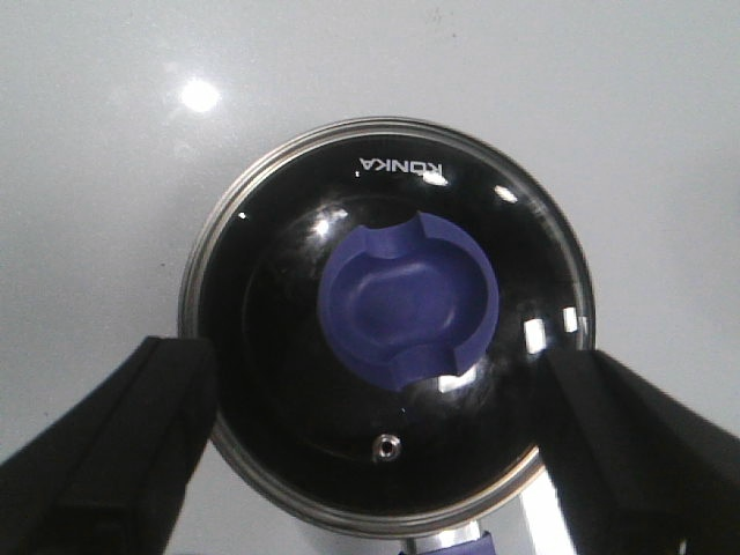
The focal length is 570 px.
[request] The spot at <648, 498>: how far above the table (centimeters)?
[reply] around 25.1 cm
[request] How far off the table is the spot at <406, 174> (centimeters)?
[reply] around 9.7 cm
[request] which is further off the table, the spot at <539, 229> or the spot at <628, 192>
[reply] the spot at <539, 229>
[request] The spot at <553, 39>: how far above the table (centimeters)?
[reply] around 0.0 cm
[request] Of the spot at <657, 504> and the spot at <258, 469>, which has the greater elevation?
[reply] the spot at <657, 504>
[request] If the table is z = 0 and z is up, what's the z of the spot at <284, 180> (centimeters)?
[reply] around 9.0 cm
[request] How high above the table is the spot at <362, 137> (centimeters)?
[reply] around 9.1 cm
